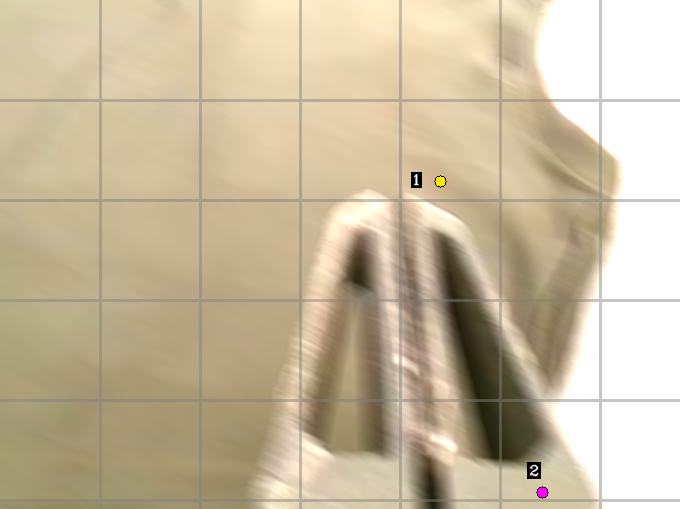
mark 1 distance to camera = 304 mm
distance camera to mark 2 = 79 mm
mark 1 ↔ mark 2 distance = 232 mm
